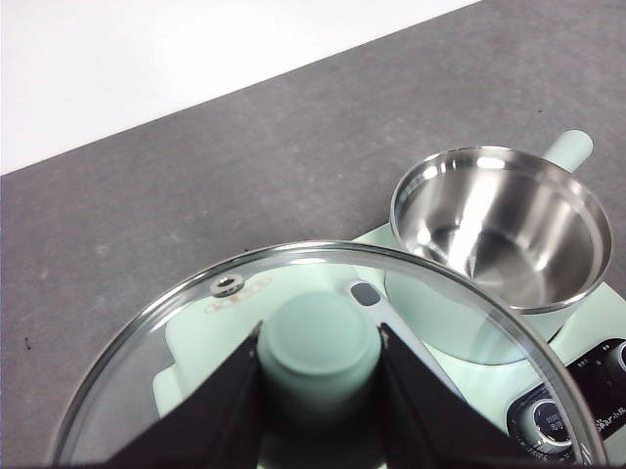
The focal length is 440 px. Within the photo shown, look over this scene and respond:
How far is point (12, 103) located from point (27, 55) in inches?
2.56

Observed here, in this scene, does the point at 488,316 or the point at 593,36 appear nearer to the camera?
the point at 488,316

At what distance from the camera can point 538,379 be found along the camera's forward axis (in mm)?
341

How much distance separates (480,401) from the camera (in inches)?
13.02

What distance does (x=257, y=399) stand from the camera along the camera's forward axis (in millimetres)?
98

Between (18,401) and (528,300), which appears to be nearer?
(528,300)

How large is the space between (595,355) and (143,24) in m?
0.592

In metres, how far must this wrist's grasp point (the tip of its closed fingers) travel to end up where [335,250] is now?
0.057

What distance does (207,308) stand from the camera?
0.163m

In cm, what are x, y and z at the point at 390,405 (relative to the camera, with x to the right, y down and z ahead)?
(1.4, 3.4, 9.0)

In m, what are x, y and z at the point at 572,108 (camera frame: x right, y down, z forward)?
(0.351, -0.176, 0.621)

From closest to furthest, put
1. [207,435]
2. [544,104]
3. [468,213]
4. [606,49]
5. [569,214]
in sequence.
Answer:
1. [207,435]
2. [569,214]
3. [468,213]
4. [544,104]
5. [606,49]

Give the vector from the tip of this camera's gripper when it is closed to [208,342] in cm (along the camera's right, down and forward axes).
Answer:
(-3.9, 1.1, 2.4)

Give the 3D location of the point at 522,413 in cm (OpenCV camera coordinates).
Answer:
(14.5, 12.9, 32.1)

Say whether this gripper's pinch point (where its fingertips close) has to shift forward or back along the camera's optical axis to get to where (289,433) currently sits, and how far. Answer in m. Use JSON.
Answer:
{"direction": "back", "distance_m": 0.025}

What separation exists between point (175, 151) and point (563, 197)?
468mm

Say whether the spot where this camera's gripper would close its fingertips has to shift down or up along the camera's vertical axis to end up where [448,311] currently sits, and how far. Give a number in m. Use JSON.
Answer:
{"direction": "down", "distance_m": 0.024}

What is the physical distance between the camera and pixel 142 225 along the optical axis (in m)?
0.526

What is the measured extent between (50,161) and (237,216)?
0.933ft

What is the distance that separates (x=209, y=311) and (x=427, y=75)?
2.048 feet

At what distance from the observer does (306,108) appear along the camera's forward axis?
0.648 metres

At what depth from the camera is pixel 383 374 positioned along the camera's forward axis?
0.095 meters

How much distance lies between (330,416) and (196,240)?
0.432 m

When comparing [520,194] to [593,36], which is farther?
[593,36]

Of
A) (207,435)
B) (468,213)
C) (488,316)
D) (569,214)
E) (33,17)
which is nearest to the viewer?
(207,435)

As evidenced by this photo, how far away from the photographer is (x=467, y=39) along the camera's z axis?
0.740 metres

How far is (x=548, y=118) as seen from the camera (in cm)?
61.1
